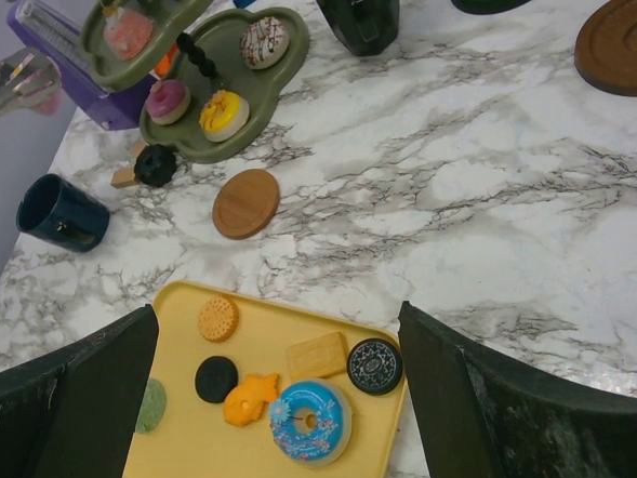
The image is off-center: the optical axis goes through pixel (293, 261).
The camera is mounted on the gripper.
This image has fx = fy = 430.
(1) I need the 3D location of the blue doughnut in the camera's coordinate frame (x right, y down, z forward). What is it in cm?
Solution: (1.7, 14.1, 32.8)
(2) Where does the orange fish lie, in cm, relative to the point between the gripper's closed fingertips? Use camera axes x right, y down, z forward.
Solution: (-4.0, 11.1, 23.9)
